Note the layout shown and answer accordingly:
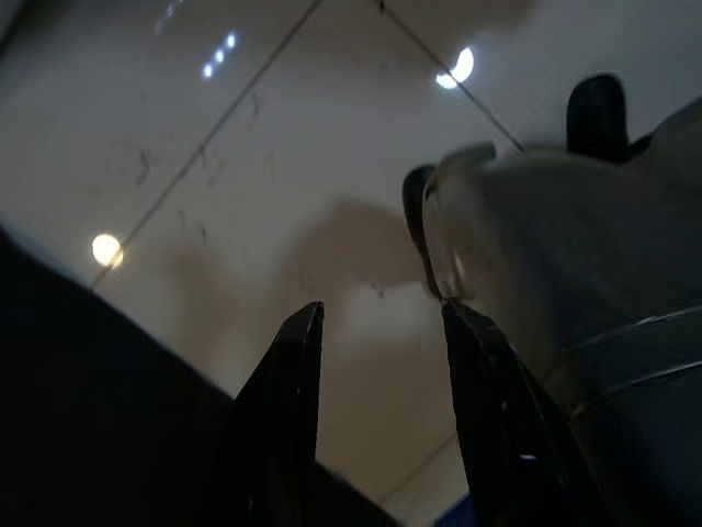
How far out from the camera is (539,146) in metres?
0.57

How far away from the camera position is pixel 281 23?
0.54 metres

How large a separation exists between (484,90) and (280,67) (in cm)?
25.3

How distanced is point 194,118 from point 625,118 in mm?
543

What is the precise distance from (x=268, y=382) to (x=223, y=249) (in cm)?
56.2

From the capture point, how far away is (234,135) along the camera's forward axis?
58.0cm

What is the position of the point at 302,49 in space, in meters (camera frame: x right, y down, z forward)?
(-0.065, -0.260, 0.549)

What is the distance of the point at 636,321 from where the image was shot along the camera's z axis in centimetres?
10.4

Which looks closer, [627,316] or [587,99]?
[627,316]

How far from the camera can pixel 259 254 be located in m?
0.62

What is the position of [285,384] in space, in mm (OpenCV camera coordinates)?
(-13, 22, 83)

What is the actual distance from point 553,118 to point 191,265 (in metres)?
0.51

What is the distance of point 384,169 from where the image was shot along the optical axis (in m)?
0.59

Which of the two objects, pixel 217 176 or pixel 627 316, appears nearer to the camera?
pixel 627 316

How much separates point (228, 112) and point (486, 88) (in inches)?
12.73

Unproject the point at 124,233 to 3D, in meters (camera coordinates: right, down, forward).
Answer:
(-0.310, -0.040, 0.604)

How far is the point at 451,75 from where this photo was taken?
1.814 ft

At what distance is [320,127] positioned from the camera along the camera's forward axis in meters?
0.57

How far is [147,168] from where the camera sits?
0.59 metres

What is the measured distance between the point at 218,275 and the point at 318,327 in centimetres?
54.6
